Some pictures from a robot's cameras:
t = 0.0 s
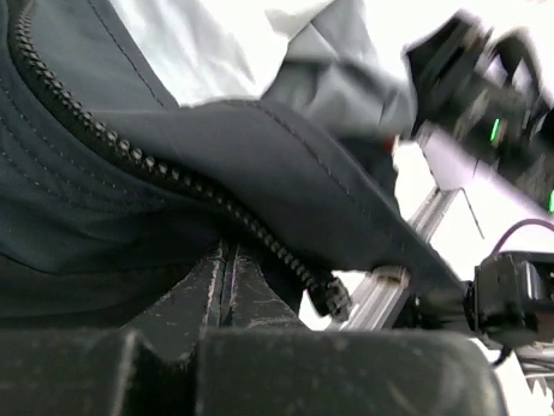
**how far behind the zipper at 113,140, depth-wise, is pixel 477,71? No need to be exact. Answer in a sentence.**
The camera's distance to pixel 477,71 is greater than its distance to the zipper at 113,140 by 21 centimeters.

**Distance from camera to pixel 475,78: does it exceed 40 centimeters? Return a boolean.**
False

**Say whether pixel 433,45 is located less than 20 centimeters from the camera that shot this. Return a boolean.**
False

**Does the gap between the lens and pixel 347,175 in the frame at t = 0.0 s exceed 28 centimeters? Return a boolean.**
False

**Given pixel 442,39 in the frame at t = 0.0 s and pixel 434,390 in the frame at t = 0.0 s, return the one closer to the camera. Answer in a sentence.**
Comparing pixel 442,39 in the frame at t = 0.0 s with pixel 434,390 in the frame at t = 0.0 s, the nearer to the camera is pixel 434,390 in the frame at t = 0.0 s.

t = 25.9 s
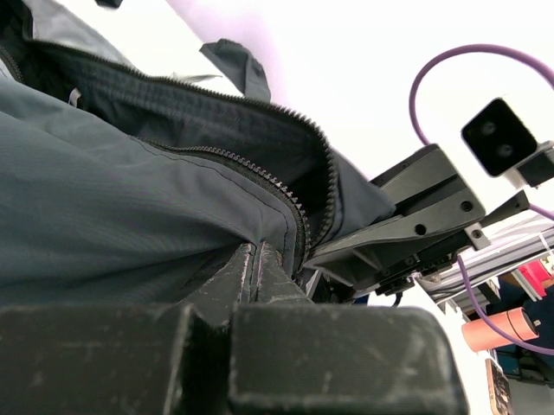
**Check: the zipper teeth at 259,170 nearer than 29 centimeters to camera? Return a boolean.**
True

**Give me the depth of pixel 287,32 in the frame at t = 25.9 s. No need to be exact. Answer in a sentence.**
In camera coordinates, pixel 287,32 in the frame at t = 25.9 s has a depth of 64 centimeters.

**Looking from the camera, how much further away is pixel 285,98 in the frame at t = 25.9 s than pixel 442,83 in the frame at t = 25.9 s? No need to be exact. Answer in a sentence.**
From the viewpoint, pixel 285,98 in the frame at t = 25.9 s is farther than pixel 442,83 in the frame at t = 25.9 s by approximately 11 centimeters.

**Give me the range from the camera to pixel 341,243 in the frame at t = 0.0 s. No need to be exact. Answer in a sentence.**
Pixel 341,243 in the frame at t = 0.0 s has a depth from the camera of 14 centimeters.

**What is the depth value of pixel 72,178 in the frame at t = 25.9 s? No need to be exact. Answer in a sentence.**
The camera is separated from pixel 72,178 in the frame at t = 25.9 s by 16 centimeters.

